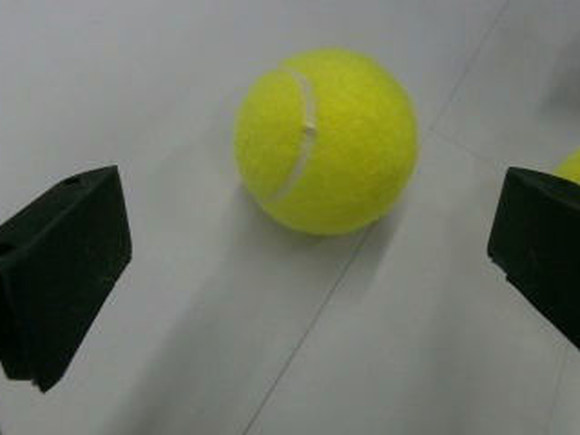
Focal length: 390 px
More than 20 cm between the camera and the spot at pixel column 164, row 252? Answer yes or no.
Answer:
no
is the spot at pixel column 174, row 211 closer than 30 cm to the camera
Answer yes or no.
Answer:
yes
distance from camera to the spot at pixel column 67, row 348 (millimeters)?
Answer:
70 mm
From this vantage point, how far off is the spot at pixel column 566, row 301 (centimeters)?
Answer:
7.3 cm
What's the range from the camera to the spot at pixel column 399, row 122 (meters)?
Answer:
0.123 m
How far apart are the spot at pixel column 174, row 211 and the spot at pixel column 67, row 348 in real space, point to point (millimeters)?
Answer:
94 mm
